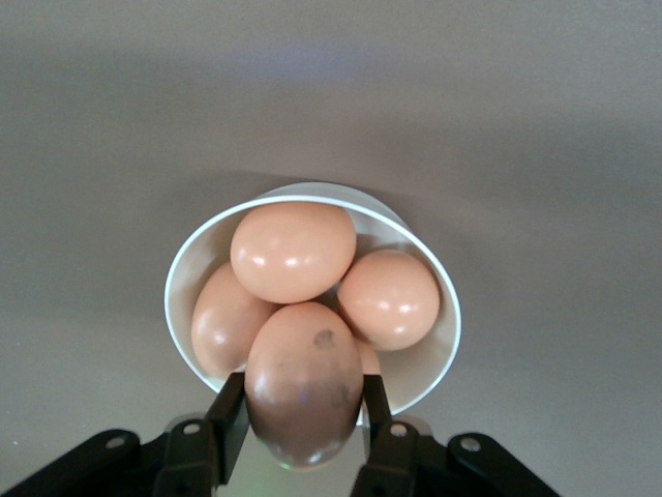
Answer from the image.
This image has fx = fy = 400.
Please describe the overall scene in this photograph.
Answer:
A round container holding several eggs rests on a plain surface. Two gripper fingers extend from the bottom edge of the view, with one egg positioned between them. The surroundings are otherwise uncluttered.
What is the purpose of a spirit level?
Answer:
A spirit level is used to check whether a surface is perfectly horizontal or vertical.
Please tell me the depth of pixel (299, 329) as seen from the camera.
Answer:
5 inches.
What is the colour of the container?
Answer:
White.
Does the egg seen at (303, 380) appear deeper in the image than pixel (223, 176)?
Answer:
No.
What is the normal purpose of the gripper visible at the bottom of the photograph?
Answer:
It is used to grasp, hold and release objects.
